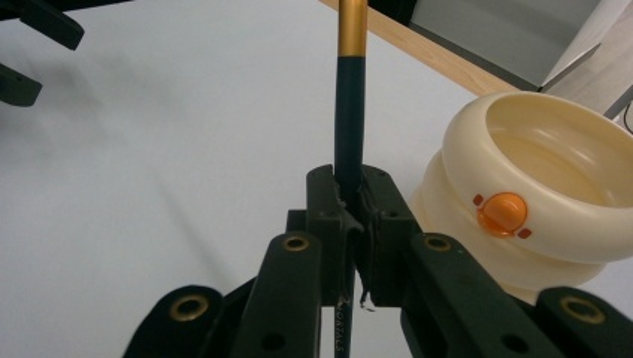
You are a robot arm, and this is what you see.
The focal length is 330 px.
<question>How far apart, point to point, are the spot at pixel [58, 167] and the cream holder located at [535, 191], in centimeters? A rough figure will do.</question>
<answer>30 cm</answer>
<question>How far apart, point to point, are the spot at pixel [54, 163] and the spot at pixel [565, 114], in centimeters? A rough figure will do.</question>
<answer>35 cm</answer>
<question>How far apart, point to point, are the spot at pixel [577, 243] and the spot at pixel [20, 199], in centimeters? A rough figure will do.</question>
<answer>32 cm</answer>
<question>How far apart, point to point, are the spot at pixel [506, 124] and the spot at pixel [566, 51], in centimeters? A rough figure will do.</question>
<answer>156 cm</answer>
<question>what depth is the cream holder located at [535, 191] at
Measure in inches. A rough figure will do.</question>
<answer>5 in</answer>
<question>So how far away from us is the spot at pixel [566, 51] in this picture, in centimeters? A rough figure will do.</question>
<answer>135 cm</answer>
